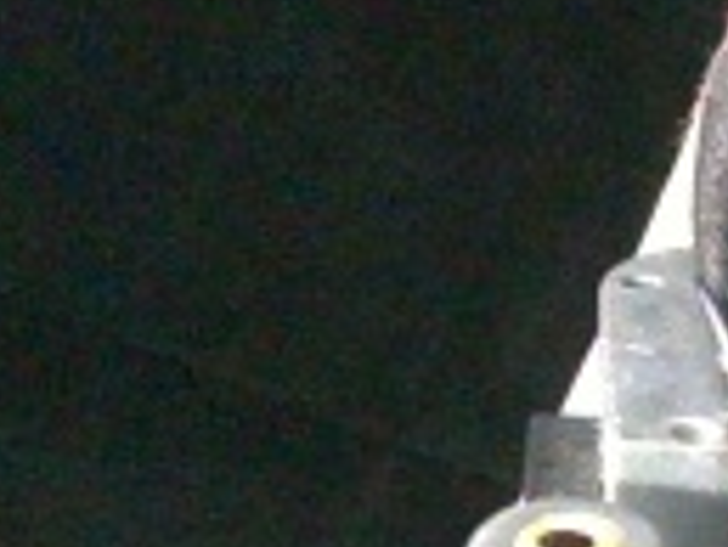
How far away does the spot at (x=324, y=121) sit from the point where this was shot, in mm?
I'd estimate 1270 mm.
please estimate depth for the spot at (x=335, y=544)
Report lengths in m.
Estimated at 1.371 m.
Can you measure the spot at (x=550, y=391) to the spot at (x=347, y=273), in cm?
Estimated: 30.0 cm.
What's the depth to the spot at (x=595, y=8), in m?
Its depth is about 1.363 m.
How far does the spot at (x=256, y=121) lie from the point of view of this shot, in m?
Depth: 1.244 m.
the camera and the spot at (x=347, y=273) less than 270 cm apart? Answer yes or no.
yes
